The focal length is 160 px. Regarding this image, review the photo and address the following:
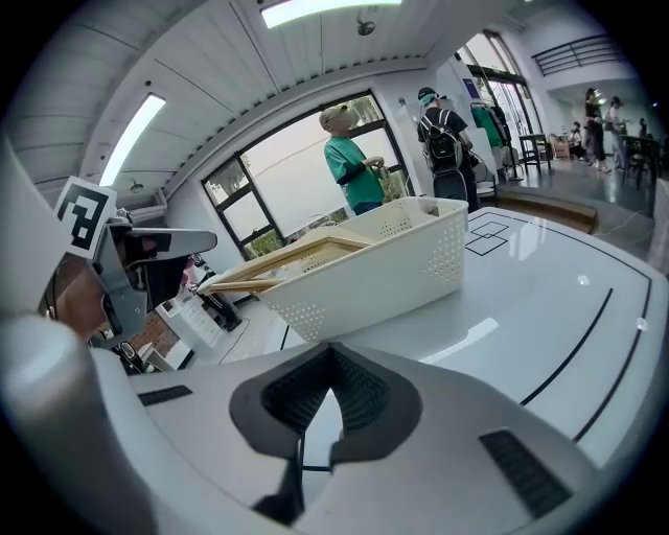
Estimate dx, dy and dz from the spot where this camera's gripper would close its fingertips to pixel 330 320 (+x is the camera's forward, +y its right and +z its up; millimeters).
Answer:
(145, 4, -37)

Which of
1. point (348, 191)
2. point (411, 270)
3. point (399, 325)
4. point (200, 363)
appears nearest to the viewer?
point (411, 270)

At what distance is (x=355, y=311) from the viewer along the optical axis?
0.24 m

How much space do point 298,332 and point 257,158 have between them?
10.589 ft

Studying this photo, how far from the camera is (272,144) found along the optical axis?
91.01 inches

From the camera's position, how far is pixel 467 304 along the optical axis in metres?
0.20

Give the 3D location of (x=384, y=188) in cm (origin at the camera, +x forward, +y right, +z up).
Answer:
(265.8, 94.4, 140.9)

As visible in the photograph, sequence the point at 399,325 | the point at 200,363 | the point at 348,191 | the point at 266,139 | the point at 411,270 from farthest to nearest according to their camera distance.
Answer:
the point at 266,139 > the point at 200,363 > the point at 348,191 > the point at 399,325 > the point at 411,270

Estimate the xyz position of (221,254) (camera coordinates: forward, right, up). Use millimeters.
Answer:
(2811, -2250, 222)

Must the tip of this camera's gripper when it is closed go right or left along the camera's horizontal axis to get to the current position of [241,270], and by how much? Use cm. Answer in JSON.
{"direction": "left", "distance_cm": 14.8}

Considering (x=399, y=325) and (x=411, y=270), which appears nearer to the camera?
(x=411, y=270)

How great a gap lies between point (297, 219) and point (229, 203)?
143.1 centimetres

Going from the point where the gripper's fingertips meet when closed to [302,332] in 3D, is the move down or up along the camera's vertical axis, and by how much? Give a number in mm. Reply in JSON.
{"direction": "down", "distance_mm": 67}

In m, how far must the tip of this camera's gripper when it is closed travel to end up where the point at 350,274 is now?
0.12

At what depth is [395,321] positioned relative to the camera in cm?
25.0

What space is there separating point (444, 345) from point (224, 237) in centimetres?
349.4

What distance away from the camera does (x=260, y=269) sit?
0.27m

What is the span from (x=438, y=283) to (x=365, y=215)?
26.0 centimetres

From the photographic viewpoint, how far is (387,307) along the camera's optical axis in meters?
0.24

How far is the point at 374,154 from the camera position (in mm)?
2407

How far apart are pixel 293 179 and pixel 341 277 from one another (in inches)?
114.68

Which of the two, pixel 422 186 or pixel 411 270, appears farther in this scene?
pixel 422 186

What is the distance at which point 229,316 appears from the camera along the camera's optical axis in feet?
8.09

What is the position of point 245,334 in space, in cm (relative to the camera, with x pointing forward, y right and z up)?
(202.7, -127.2, -101.3)

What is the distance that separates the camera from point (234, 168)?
7.939ft

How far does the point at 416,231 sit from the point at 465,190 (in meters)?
1.62
